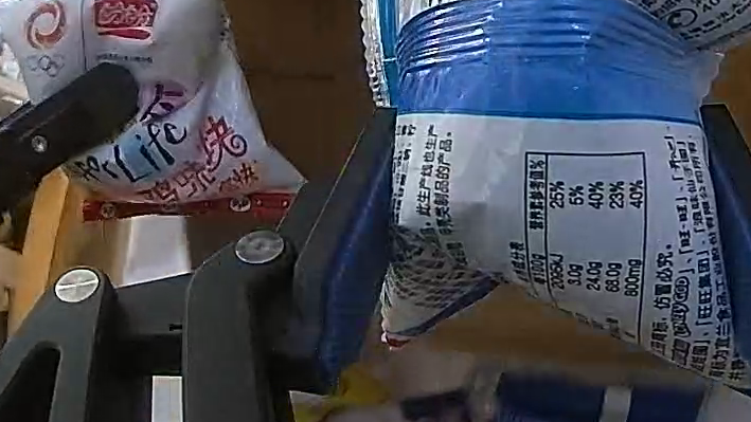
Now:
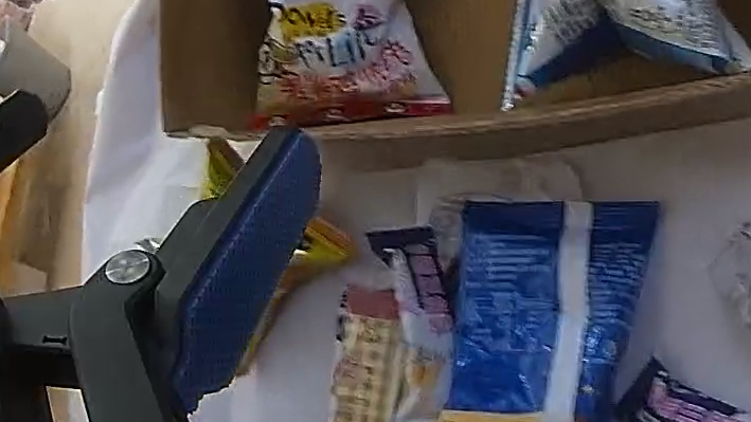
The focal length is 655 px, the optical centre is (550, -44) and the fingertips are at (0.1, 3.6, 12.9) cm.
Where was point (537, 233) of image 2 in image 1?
[574, 418]
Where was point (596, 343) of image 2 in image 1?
out of view
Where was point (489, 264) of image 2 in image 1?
out of view
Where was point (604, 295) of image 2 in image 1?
out of view
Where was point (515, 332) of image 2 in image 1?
out of view
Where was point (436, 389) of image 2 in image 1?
out of view
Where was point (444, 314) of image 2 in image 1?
out of view
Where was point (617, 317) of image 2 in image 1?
out of view
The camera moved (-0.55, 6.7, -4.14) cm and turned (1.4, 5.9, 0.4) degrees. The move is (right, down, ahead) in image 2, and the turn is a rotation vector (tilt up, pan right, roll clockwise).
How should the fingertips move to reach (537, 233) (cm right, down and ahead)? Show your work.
Same point in image 1: (574, 418)
Lens distortion: too large to triangulate
Estimated depth: about 22.7 cm
Right of the camera: about -0.5 cm
Down from the camera: about 10.3 cm
From the fingertips = (right, down, depth) - fingertips = (-0.5, 10.3, 22.7) - (0.1, 3.6, 12.9) = (-0.6, 6.7, 9.8) cm
Between the fingers? no
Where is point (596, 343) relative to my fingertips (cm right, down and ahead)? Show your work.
Same point in image 1: out of view, so can't triangulate
Estimated depth: about 19.3 cm
Right of the camera: about 1.6 cm
Down from the camera: about 13.1 cm
From the fingertips = (right, down, depth) - fingertips = (1.6, 13.1, 19.3) - (0.1, 3.6, 12.9) = (1.5, 9.5, 6.4) cm
Between the fingers? no
